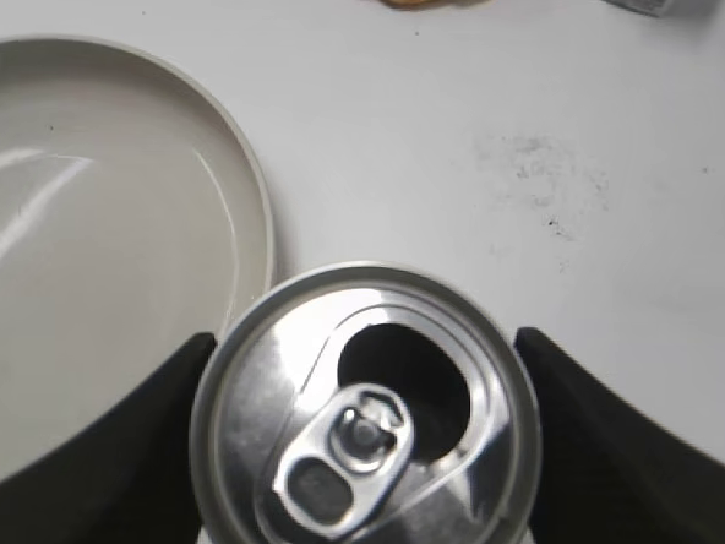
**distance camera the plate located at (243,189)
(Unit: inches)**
~9.9in.

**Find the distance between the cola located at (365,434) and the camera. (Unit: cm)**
~8.7cm.

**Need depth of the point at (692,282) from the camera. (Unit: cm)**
~25.1cm.

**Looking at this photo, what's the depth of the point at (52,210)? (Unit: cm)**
~26.5cm.

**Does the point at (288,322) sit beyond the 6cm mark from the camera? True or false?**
True.

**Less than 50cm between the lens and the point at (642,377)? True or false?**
True.

